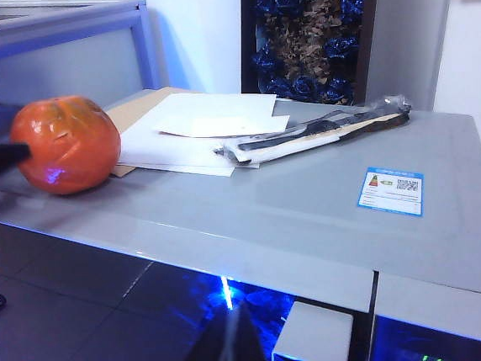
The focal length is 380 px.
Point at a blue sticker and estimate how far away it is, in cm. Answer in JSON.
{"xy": [391, 191], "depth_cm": 29.6}
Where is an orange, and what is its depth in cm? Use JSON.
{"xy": [66, 143], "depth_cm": 27.3}
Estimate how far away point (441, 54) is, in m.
0.533
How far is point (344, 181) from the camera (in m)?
0.311
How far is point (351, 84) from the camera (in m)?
0.631
